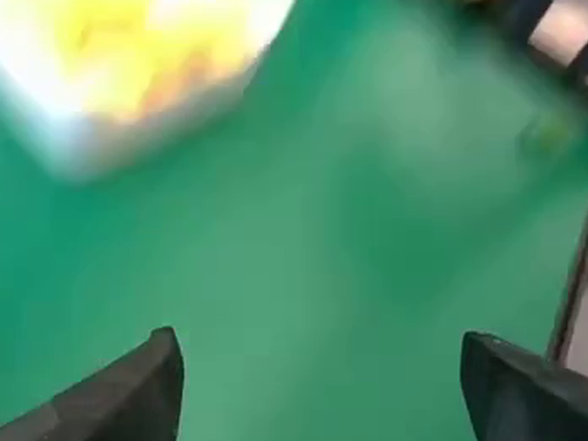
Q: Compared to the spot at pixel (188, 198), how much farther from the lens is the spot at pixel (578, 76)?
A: About 27 cm
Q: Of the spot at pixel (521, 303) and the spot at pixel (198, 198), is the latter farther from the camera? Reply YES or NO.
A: NO
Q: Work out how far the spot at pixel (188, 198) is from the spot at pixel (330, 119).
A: About 16 cm
